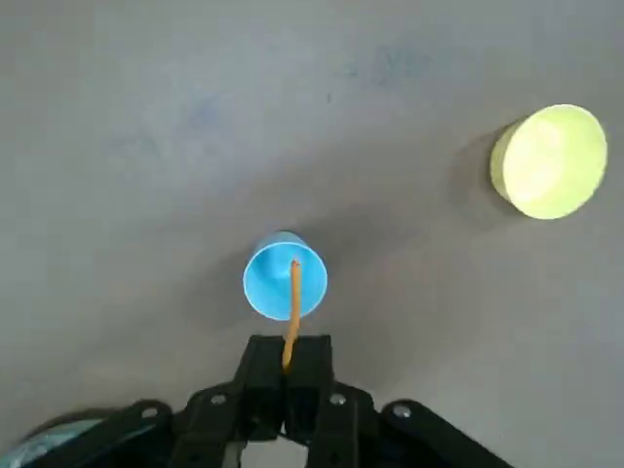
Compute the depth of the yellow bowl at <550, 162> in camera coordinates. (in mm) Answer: 437
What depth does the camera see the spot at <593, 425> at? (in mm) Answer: 554
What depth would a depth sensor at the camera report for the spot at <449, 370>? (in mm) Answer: 493
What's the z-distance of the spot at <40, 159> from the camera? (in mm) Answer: 364
